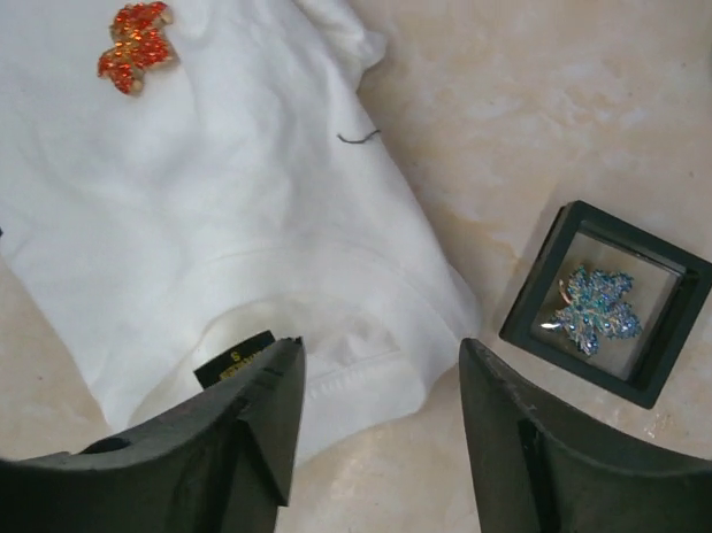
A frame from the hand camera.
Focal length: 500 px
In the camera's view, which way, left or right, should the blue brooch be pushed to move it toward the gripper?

Left

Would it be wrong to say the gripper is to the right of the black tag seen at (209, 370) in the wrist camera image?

No

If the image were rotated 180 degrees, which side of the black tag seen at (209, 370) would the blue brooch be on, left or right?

Left

